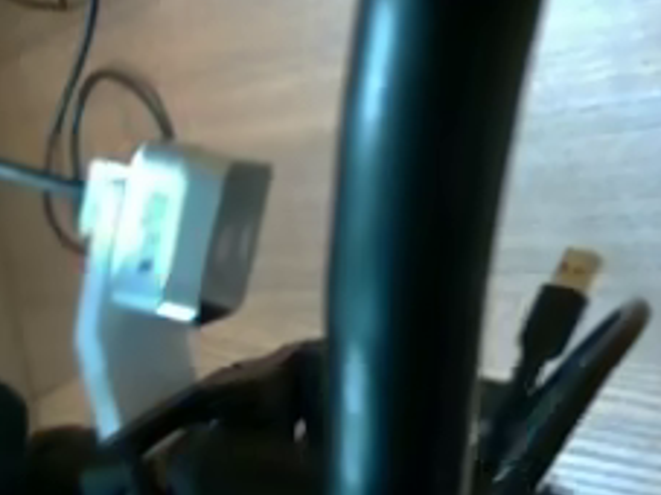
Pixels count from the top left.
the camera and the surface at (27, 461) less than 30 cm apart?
Yes.
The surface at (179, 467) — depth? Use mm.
Approx. 187 mm.
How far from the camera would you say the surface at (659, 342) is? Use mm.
Approx. 425 mm.
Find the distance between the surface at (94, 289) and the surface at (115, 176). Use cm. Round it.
Approx. 3 cm.
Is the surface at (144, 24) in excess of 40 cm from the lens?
Yes.
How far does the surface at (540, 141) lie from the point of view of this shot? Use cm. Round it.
Approx. 45 cm.
